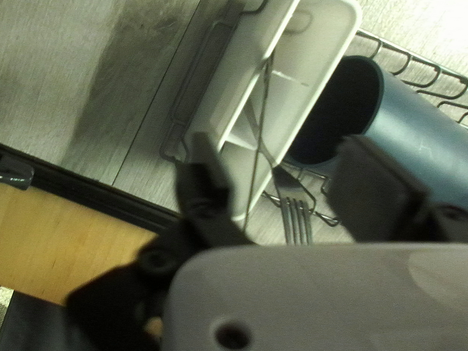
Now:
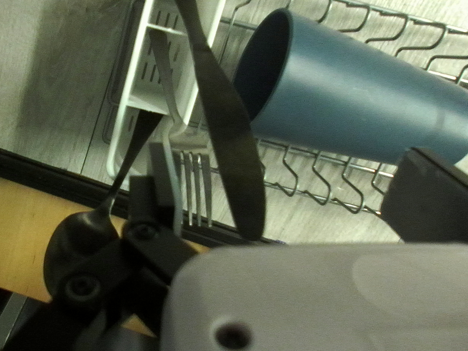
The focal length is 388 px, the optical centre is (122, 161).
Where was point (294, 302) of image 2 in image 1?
on the gripper
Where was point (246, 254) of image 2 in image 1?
on the gripper
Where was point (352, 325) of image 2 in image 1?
on the gripper
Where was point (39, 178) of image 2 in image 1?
[72, 189]
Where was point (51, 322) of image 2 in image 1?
on the gripper
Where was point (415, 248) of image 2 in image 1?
on the gripper
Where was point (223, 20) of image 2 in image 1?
[278, 51]
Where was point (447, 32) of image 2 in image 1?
out of view
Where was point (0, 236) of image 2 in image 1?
[21, 242]
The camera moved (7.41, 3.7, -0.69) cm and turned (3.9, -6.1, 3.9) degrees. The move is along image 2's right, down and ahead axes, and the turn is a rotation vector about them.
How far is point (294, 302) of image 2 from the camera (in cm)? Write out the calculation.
Same point in image 1: it moves with the camera, so can't triangulate
Estimated depth: about 6.9 cm
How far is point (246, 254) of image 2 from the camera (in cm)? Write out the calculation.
Same point in image 1: it moves with the camera, so can't triangulate
Estimated depth: about 7.9 cm
